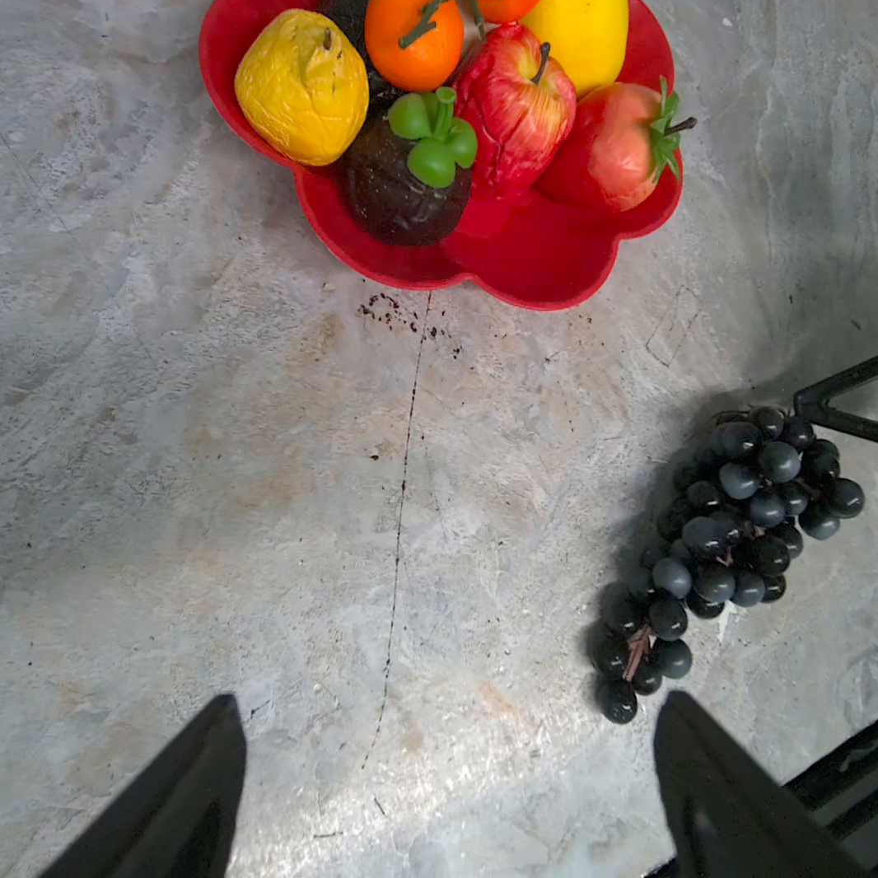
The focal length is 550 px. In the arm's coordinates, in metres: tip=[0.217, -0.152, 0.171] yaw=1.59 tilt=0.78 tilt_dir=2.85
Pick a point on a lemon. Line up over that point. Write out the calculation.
Lemon: pixel (299, 72)
Going straight down, the gripper lands at: (334, 621)
Error right in the image ≈ -0.032 m
Error up in the image ≈ 0.197 m
Image right, in the arm's axes = (cos(yaw), sin(yaw)) = (cos(1.59), sin(1.59)) = (-0.019, 1.000)
Image up, in the arm's axes = (-sin(yaw), cos(yaw)) = (-1.000, -0.019)
Move = error right × image right + error up × image up = -0.032 × (-0.019, 1.000) + 0.197 × (-1.000, -0.019) = (-0.196, -0.036) m
Target = tip + move = (0.217, -0.152) + (-0.196, -0.036) = (0.021, -0.188) m
Distance to move = √((-0.196)² + (-0.036)²) = 0.199 m
Lined up to begin with (within 0.02 m)? 0.199 ≥ 0.02, so no
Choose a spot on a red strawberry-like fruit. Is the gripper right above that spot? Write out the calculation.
Red strawberry-like fruit: pixel (618, 151)
Going straight down, the gripper lands at: (334, 621)
Error right in the image ≈ 0.122 m
Error up in the image ≈ 0.207 m
Image right, in the arm's axes = (cos(yaw), sin(yaw)) = (cos(1.59), sin(1.59)) = (-0.019, 1.000)
Image up, in the arm's axes = (-sin(yaw), cos(yaw)) = (-1.000, -0.019)
Move = error right × image right + error up × image up = 0.122 × (-0.019, 1.000) + 0.207 × (-1.000, -0.019) = (-0.209, 0.118) m
Target = tip + move = (0.217, -0.152) + (-0.209, 0.118) = (0.008, -0.034) m
Distance to move = √((-0.209)² + 0.118²) = 0.240 m
Lined up (within 0.02 m)? 0.240 ≥ 0.02, so no
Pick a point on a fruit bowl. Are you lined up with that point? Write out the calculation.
Fruit bowl: pixel (535, 248)
Going straight down, the gripper lands at: (334, 621)
Error right in the image ≈ 0.097 m
Error up in the image ≈ 0.177 m
Image right, in the arm's axes = (cos(yaw), sin(yaw)) = (cos(1.59), sin(1.59)) = (-0.019, 1.000)
Image up, in the arm's axes = (-sin(yaw), cos(yaw)) = (-1.000, -0.019)
Move = error right × image right + error up × image up = 0.097 × (-0.019, 1.000) + 0.177 × (-1.000, -0.019) = (-0.179, 0.094) m
Target = tip + move = (0.217, -0.152) + (-0.179, 0.094) = (0.038, -0.058) m
Distance to move = √((-0.179)² + 0.094²) = 0.202 m
Lined up (within 0.02 m)? 0.202 ≥ 0.02, so no
